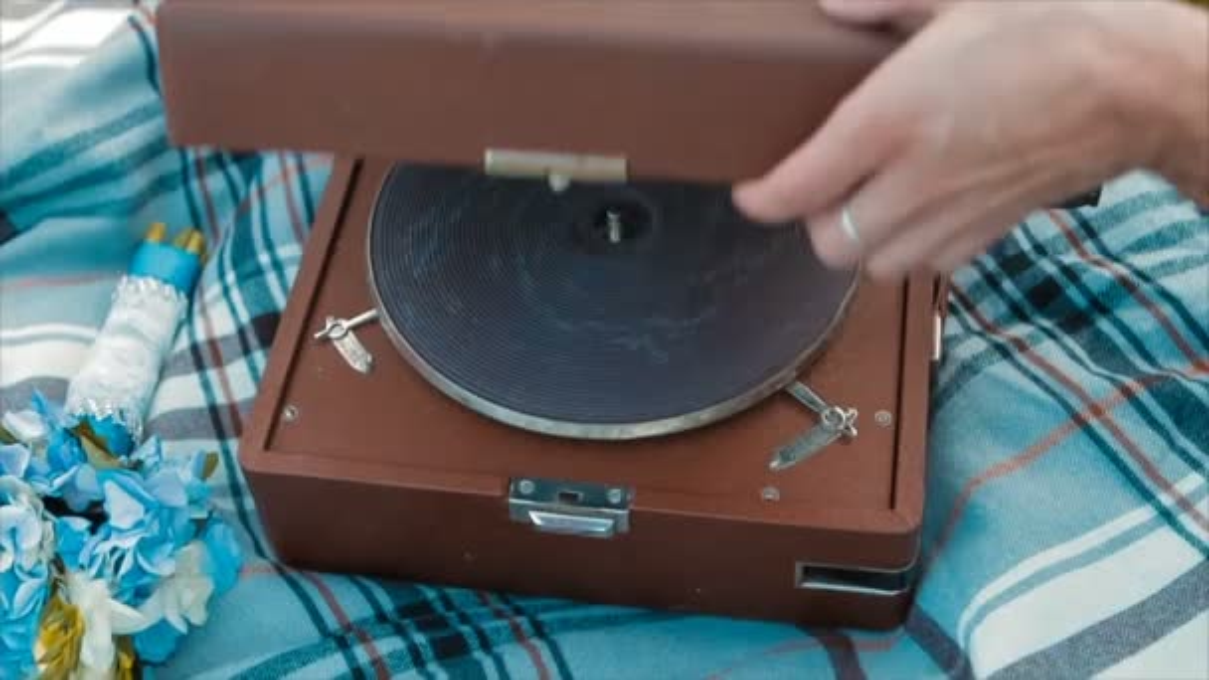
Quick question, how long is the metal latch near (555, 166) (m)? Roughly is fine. 0.06 m.
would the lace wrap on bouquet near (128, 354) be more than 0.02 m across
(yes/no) Yes.
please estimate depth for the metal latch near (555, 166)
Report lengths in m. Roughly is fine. 0.99 m.
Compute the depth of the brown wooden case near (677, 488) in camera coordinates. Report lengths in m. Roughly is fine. 1.09 m.
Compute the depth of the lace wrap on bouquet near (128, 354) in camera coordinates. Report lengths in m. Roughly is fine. 1.24 m.
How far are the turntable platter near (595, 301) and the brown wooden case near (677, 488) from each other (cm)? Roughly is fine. 11 cm.
